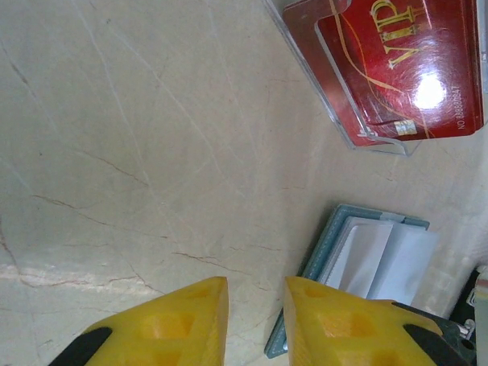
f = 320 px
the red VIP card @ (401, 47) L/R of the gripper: right
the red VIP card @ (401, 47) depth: 11 centimeters
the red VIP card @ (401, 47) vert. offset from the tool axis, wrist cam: 6 centimeters up
